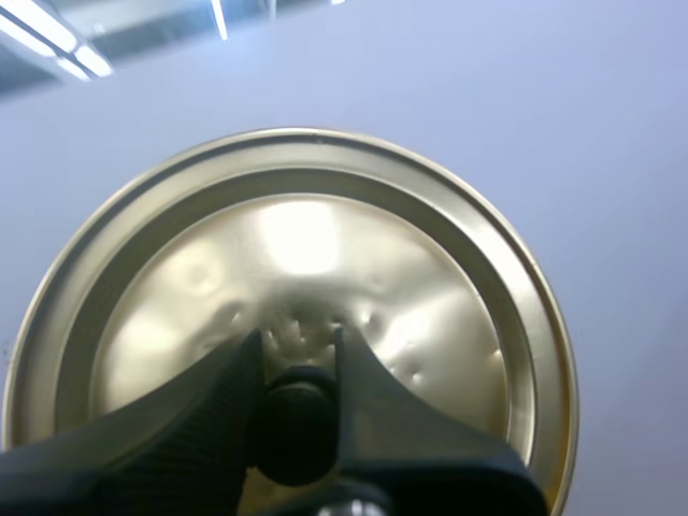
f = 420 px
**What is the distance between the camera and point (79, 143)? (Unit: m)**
About 0.400 m.

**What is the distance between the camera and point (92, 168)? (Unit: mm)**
Somewhere near 400 mm.

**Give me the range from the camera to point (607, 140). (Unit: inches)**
It's about 16.2 in away.

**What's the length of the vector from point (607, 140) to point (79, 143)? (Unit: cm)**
My estimate is 51.8 cm.

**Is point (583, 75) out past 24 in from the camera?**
nope

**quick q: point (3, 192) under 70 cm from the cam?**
yep

